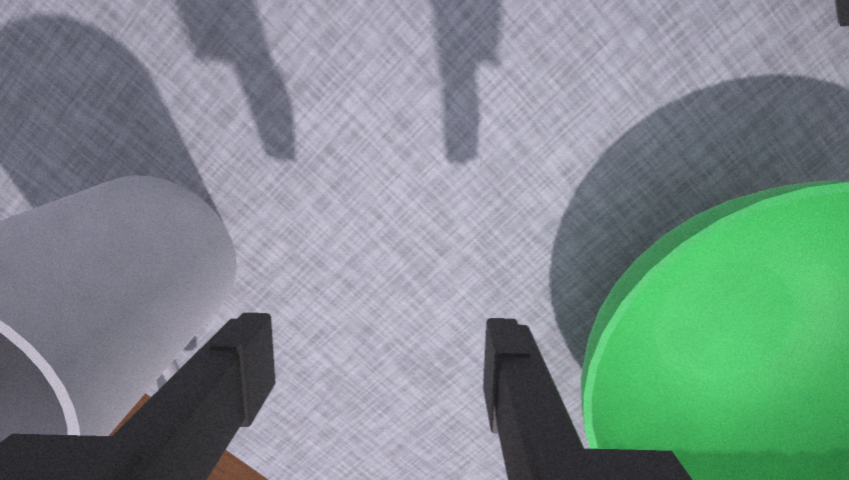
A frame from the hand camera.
Input: How far left/right, up/down and in/out from the fingertips is the mug seen at 103,301 (millimetres)? Answer in JSON. Use signs: + is right and down and forward.
Output: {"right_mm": -78, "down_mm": -13, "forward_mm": 4}
Input: Compute the left/right, up/down and forward/back components of the move to pixel 481,462, in the hand frame. [millimetres] Answer in JSON. Count right and down and forward as positive.
Output: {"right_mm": 41, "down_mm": 114, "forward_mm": 97}
Input: I'd like the distance from the camera to the bowl seen at 732,341. [millimetres] Answer in JSON.
Output: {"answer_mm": 223}
Input: To center the gripper on the bowl seen at 732,341, go left or right? Answer in JSON.
Output: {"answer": "right"}
Input: How deep is pixel 212,285 relative to the fingertips, in the gripper's pointing direction (millimetres)? Answer in JSON.
Output: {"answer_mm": 60}
